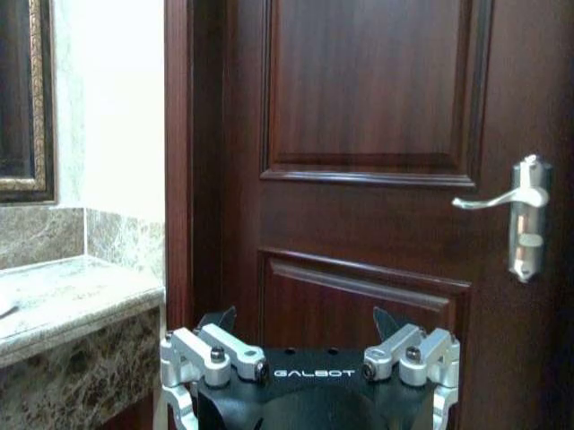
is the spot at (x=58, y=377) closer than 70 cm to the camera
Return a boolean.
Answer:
True
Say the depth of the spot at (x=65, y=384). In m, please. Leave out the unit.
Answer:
0.527
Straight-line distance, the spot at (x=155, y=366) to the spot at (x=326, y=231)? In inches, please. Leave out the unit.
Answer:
19.2
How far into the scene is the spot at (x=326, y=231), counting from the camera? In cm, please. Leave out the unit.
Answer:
59.5
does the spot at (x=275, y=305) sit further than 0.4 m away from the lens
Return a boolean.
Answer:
True
